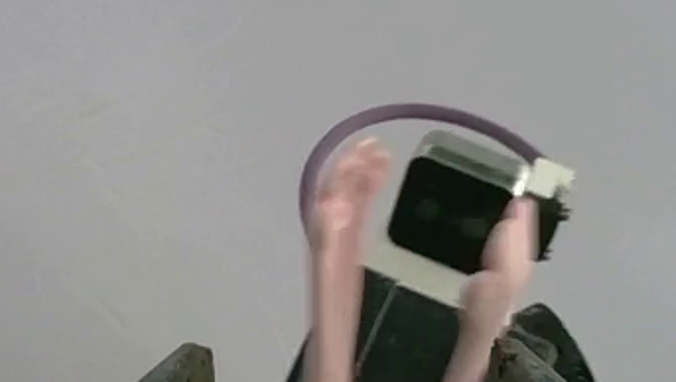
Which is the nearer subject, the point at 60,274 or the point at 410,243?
the point at 410,243

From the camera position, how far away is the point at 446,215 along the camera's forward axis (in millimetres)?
305

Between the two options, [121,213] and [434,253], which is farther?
[121,213]

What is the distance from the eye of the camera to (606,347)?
0.747 metres

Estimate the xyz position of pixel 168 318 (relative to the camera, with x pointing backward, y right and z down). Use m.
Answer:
(-0.766, -0.152, 0.115)

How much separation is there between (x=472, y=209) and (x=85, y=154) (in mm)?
564

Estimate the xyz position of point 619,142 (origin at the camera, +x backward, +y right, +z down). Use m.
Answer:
(-0.773, 0.257, -0.043)

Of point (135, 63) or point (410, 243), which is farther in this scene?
point (135, 63)

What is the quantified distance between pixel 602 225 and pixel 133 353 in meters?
0.438

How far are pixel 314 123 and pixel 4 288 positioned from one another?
1.046 feet

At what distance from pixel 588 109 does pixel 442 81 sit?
13.5 cm

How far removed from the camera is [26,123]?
0.798 m

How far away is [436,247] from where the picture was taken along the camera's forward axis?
1.011ft

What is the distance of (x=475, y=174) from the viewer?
0.990ft

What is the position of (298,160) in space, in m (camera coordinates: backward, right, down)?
(-0.782, -0.035, -0.027)

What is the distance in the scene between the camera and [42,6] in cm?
81.3

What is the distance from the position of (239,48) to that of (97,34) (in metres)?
0.133

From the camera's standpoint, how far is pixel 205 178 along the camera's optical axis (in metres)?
0.783

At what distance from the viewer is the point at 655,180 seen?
2.515 feet

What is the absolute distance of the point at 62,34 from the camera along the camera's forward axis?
809 millimetres

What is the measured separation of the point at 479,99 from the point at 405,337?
522 millimetres
